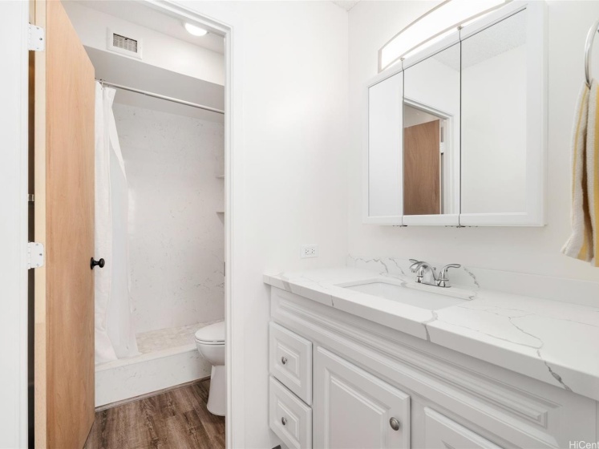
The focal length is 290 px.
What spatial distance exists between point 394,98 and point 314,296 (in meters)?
1.07

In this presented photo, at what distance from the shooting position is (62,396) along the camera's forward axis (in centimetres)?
123

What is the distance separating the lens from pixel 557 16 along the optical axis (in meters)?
0.99

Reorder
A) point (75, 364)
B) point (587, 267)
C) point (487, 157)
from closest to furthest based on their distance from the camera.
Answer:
point (587, 267) < point (487, 157) < point (75, 364)

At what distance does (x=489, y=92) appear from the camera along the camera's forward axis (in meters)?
1.12

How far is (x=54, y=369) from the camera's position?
3.74ft

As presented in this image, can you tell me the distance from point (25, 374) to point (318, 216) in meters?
1.36

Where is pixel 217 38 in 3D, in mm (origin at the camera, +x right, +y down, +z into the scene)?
(-570, -1292, 2022)

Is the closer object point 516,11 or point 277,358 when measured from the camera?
point 516,11

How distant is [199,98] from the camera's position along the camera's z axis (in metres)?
2.41

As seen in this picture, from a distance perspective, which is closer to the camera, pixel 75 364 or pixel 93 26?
pixel 75 364

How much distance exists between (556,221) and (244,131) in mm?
1313

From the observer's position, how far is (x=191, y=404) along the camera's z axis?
73.9 inches

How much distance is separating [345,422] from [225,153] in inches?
48.9

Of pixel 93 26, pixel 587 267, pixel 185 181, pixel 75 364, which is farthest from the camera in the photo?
pixel 185 181

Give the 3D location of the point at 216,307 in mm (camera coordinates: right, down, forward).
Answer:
(-835, 830, 2902)

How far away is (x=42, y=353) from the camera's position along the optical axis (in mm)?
1029

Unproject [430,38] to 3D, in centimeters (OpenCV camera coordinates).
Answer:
(61, -87, 135)

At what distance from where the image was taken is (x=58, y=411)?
119 centimetres

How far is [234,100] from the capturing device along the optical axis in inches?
55.4

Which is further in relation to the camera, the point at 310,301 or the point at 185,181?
the point at 185,181

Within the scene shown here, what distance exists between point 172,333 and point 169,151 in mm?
1643

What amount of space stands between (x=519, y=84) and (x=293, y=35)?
113 cm
